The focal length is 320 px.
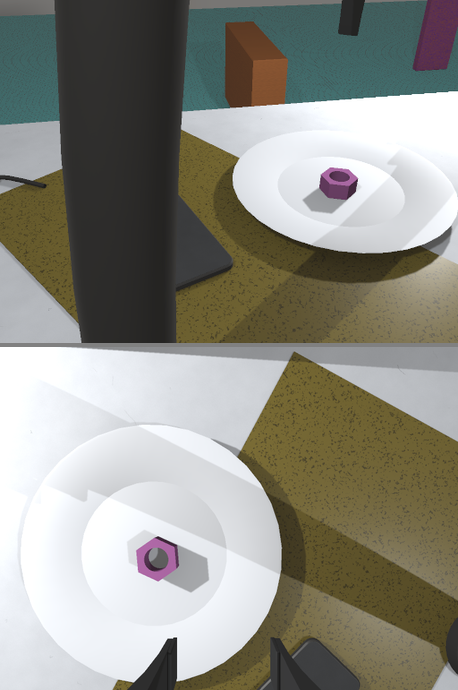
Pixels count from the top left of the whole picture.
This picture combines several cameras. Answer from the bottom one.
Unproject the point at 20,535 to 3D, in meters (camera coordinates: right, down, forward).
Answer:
(-0.224, 0.018, 0.344)

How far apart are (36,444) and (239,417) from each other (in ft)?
0.718

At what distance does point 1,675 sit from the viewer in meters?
0.347

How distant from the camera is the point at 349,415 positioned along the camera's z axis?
348mm

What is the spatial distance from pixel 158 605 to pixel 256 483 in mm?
166

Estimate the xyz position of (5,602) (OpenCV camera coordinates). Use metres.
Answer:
(-0.241, 0.091, 0.346)

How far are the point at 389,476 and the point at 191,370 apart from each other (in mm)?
241

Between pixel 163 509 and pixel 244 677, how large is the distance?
20.2 cm

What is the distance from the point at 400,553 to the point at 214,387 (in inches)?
10.61

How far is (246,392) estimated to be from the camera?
13.64 inches

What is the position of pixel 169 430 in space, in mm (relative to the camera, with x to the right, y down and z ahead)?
(-61, -90, 329)

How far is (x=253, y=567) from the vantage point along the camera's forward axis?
0.338 metres

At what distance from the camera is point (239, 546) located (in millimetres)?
340

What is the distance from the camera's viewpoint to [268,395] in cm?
34.7

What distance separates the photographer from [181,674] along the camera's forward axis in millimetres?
334

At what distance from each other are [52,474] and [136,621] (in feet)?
0.577

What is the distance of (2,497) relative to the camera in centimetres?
34.3

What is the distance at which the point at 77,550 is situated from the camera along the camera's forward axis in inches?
13.39
